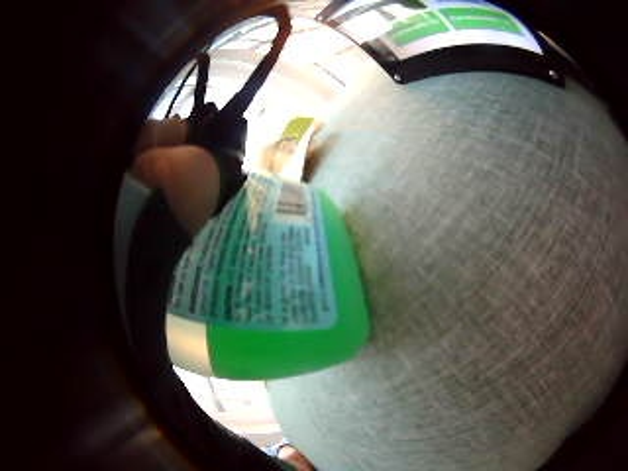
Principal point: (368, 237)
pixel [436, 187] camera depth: 0.063 m.
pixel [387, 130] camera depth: 0.097 m.
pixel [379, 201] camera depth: 0.084 m.
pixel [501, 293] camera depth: 0.037 m.
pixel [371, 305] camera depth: 0.071 m.
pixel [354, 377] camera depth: 0.064 m.
